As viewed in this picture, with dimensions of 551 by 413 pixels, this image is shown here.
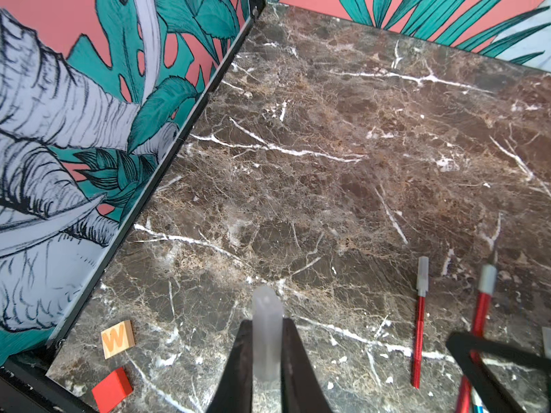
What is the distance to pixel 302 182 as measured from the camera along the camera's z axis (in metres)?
0.36

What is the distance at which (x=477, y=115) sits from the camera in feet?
1.31

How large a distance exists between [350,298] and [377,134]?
0.25m

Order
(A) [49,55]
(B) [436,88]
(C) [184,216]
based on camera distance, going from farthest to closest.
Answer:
(B) [436,88], (C) [184,216], (A) [49,55]

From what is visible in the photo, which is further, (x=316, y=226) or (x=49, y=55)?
(x=316, y=226)

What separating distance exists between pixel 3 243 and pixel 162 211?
0.532 ft

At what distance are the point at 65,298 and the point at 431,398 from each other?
49.2cm

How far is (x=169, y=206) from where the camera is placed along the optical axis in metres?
0.34

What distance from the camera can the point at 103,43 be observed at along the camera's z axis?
0.829 ft

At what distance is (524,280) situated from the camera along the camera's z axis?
316 mm

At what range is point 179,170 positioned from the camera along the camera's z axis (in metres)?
0.36

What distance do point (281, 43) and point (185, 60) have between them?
19.3cm

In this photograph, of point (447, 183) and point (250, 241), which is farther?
point (447, 183)

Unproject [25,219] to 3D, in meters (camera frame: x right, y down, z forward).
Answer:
(-0.274, 0.014, 0.243)

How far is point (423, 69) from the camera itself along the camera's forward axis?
17.06 inches

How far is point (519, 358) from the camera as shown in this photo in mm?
152

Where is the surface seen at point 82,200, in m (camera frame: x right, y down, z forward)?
(-0.258, -0.007, 0.299)

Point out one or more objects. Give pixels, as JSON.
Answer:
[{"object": "cap", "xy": [266, 304]}]
